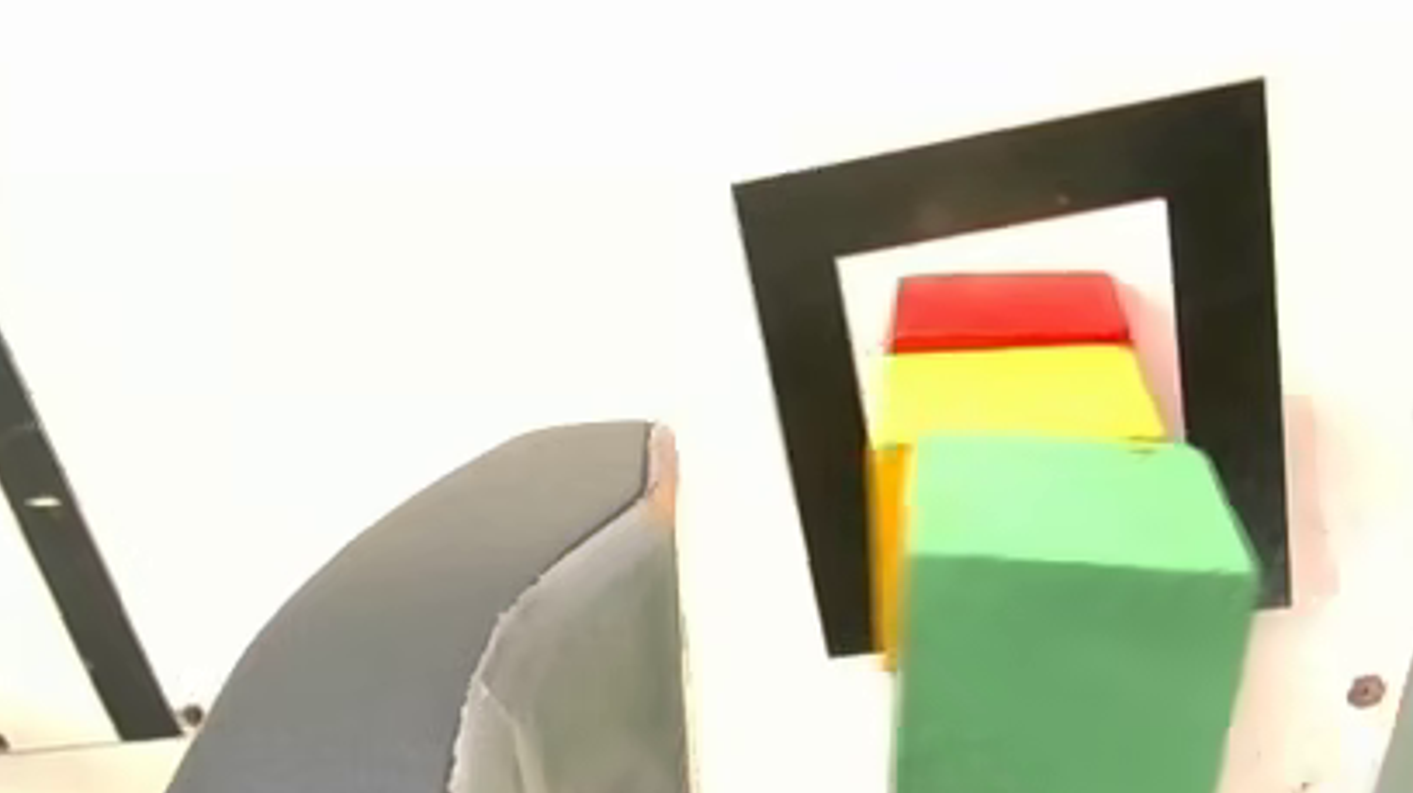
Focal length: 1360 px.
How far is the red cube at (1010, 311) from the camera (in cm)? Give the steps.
Physical size ≈ 4.0 cm
Endpoints: (894, 314), (1126, 309)
Apparent size = √((1126 − 894)² + (314 − 309)²) = 232 px
Depth = focal length × physical size / apparent size = 1360 × 4.0 / 232 = 23.4 cm
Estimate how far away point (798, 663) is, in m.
0.305
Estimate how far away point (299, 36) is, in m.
0.264
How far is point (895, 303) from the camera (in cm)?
26.3
